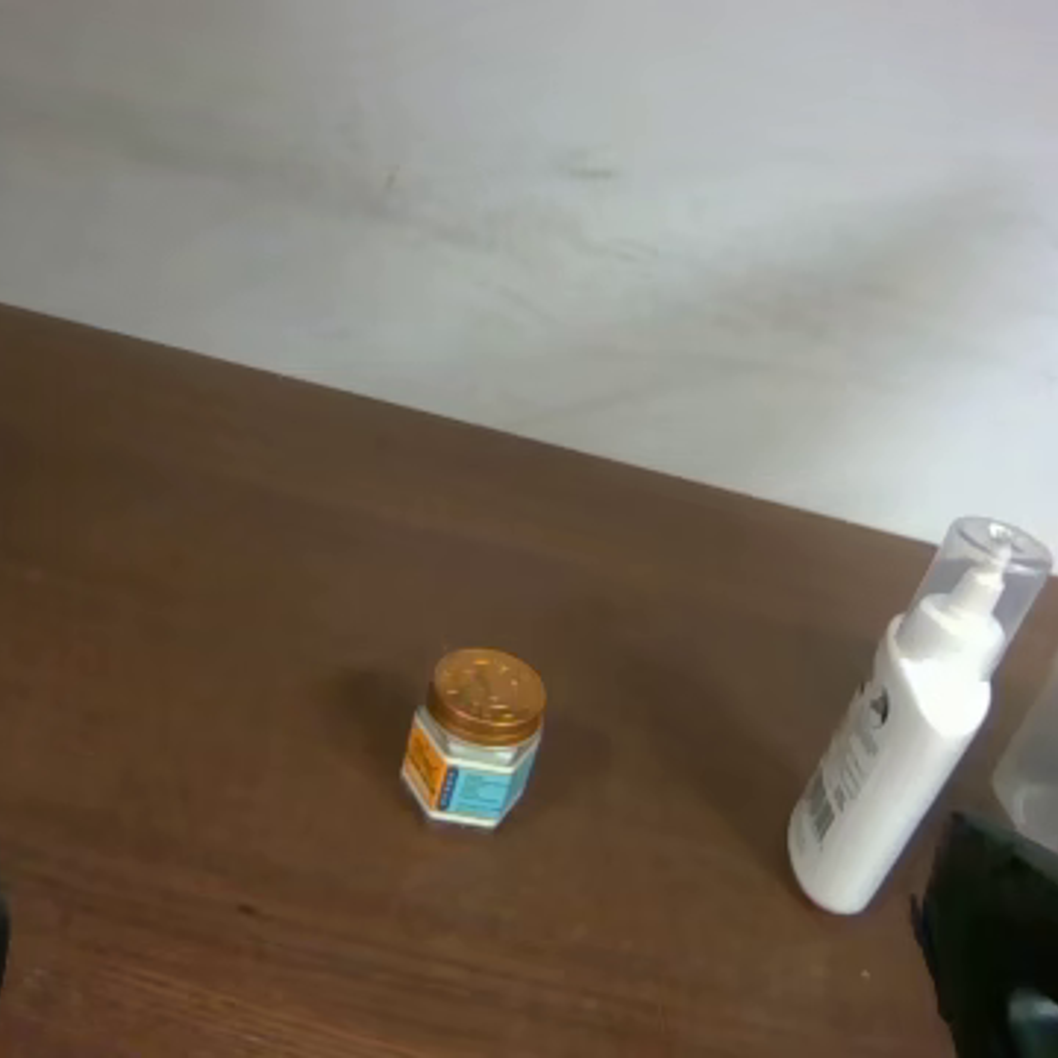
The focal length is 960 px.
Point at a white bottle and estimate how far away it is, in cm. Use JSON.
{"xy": [918, 709], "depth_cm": 28.1}
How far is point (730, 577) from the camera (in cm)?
52.0
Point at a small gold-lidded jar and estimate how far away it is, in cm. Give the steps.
Pixel: (474, 739)
Opposite edges: (449, 820), (500, 654)
Size in pixels = √((500 - 449)² + (820 - 654)²) = 174 px
Physical size ≈ 5.7 cm
Distance = focal length × physical size / size in pixels = 960 × 5.7 / 174 = 31.4 cm
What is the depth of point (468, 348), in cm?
61.2
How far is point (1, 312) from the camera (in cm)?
63.8
